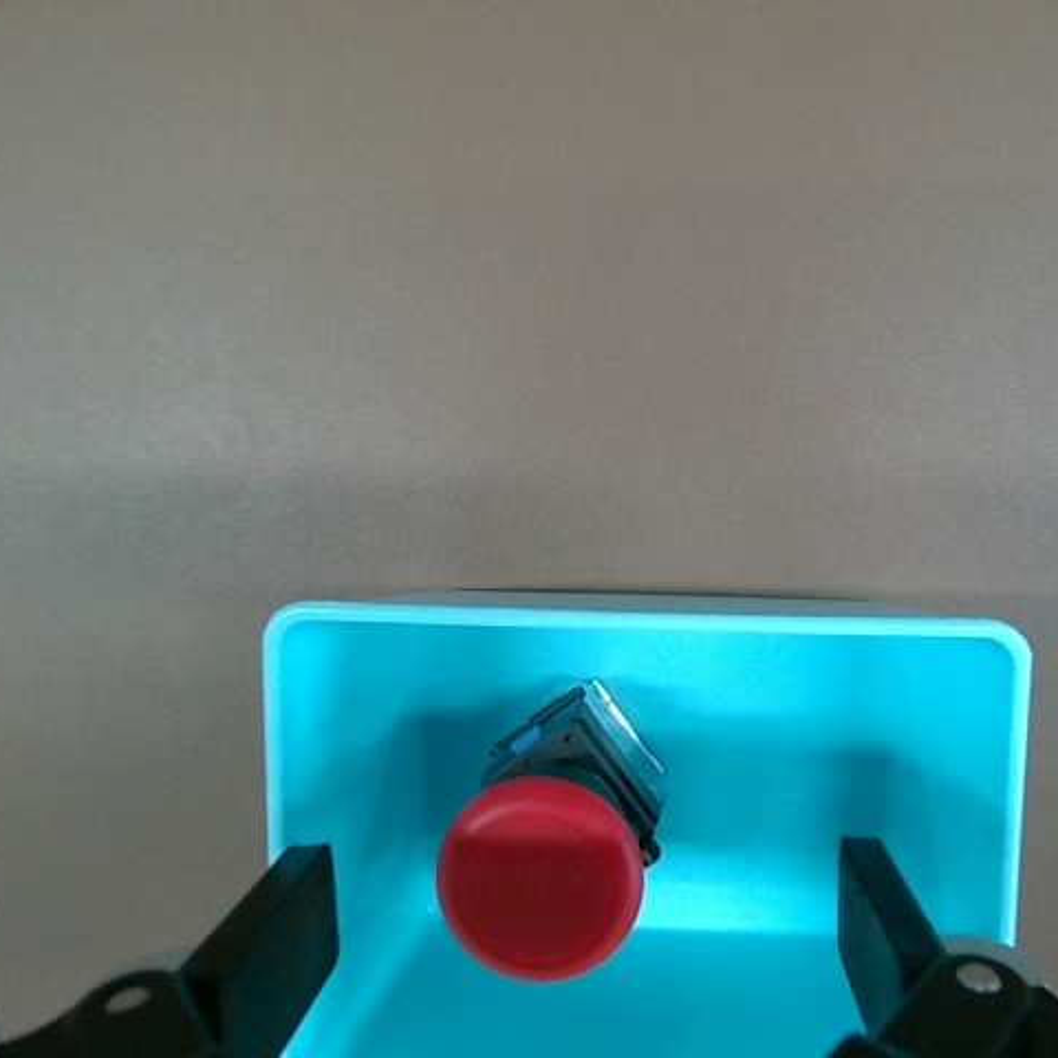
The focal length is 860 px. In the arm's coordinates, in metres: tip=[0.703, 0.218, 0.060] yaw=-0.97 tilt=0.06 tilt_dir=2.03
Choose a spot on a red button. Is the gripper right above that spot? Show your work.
Red button: pixel (541, 882)
Spot straight below the gripper: (592, 861)
Gap right in the picture ≈ -0.008 m
Gap up in the picture ≈ 0.001 m
Picture right, in the arm's axes = (cos(yaw), sin(yaw)) = (cos(-0.97), sin(-0.97)) = (0.565, -0.825)
Picture up, in the arm's axes = (-sin(yaw), cos(yaw)) = (0.825, 0.565)
Move = gap right × picture right + gap up × picture up = -0.008 × (0.565, -0.825) + 0.001 × (0.825, 0.565) = (-0.004, 0.007) m
Target = tip + move = (0.703, 0.218) + (-0.004, 0.007) = (0.699, 0.225) m
Length of the move = √((-0.004)² + 0.007²) = 0.008 m
Lined up (within 0.02 m)? 0.008 < 0.02, so yes
